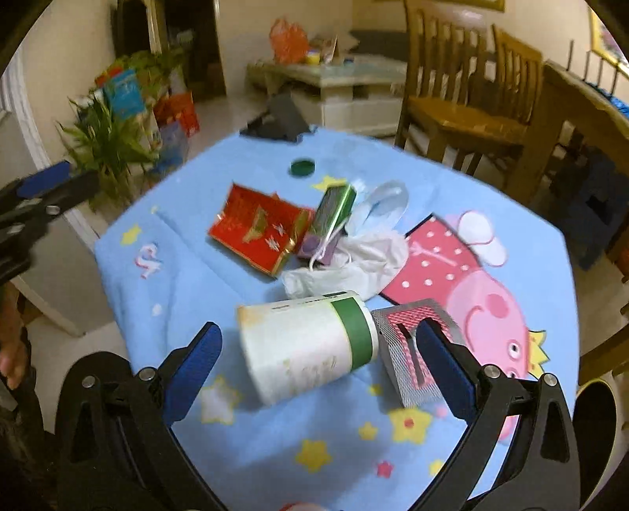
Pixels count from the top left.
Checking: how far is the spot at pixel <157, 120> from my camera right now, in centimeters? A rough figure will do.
135
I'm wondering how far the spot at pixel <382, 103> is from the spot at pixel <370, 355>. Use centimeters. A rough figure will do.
148
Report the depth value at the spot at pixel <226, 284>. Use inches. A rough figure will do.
8
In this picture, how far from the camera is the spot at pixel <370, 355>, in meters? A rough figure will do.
0.13
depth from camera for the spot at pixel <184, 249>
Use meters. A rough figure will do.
0.23
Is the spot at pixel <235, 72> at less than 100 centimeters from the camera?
no
